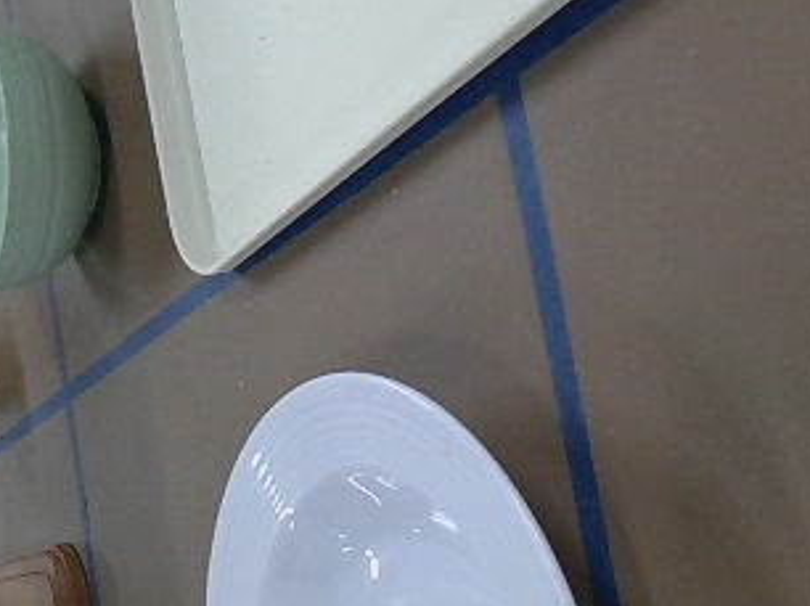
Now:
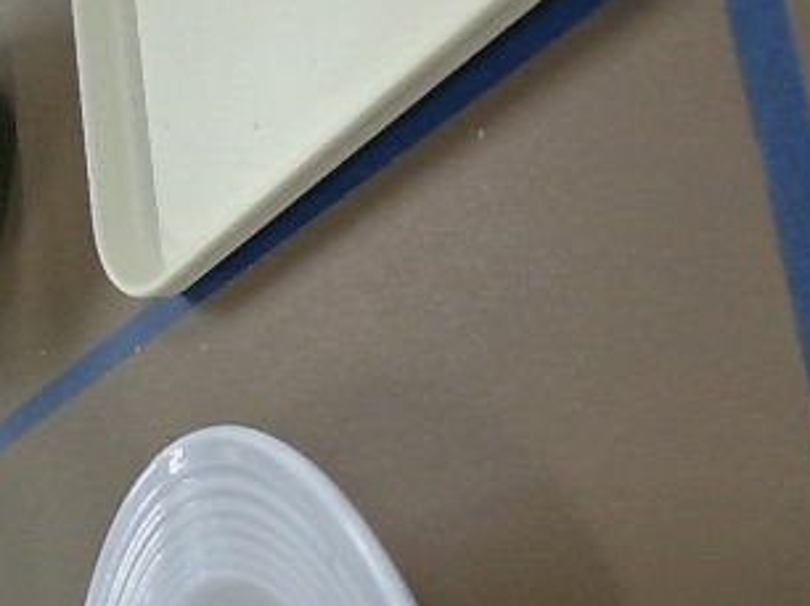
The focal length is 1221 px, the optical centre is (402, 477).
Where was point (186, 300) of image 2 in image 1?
[236, 272]
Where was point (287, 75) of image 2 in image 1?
[285, 130]
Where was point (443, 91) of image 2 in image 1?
[375, 158]
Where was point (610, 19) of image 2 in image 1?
[456, 133]
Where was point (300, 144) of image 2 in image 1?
[296, 179]
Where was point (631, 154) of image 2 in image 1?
[470, 217]
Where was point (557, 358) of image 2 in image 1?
[441, 333]
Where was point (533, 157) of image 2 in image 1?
[423, 209]
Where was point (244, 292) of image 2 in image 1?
[272, 270]
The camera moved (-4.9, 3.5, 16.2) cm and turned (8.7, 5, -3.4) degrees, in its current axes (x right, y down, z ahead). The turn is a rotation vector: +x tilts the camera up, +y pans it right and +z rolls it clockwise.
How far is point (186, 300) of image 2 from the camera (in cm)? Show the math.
Match in image 1: (236, 272)
Lens distortion: small
Corrected for the turn = (236, 272) rotated by (-8.7, -5, 3.4) degrees = (136, 445)
Shift in y = 445 - 300 = 145 px
Pixels from centre = 445 - 477 = -32 px
Depth = (focal length · move down - pixels from centre · move ahead) / shift = (1221 · 3.5 - (-32) · 16.2) / 145 = (4273.5 - (-518.4)) / 145 = 4791.9 / 145 = 33.0 cm
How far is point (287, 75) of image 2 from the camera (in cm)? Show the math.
Match in image 1: (285, 130)
Lens distortion: small
Corrected for the turn = (285, 130) rotated by (-8.7, -5, 3.4) degrees = (197, 312)
Shift in y = 312 - 75 = 237 px
Pixels from centre = 312 - 477 = -165 px
Depth = (focal length · move down - pixels from centre · move ahead) / shift = (1221 · 3.5 - (-165) · 16.2) / 237 = (4273.5 - (-2673)) / 237 = 6946.5 / 237 = 29.3 cm
